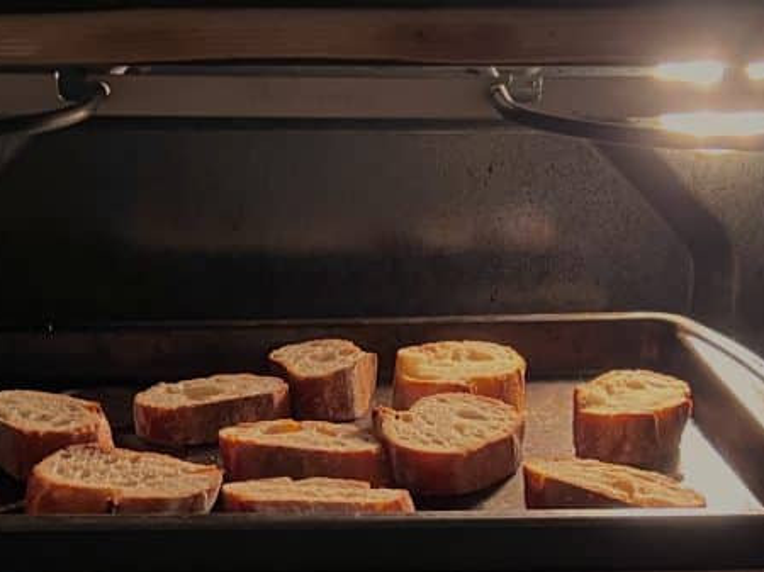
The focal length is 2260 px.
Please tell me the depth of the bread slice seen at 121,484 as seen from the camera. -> about 84.9 cm
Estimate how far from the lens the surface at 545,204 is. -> about 94.5 cm
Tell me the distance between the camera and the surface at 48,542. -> about 77.2 cm
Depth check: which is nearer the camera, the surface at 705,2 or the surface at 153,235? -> the surface at 705,2
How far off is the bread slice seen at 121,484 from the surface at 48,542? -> about 8.1 cm
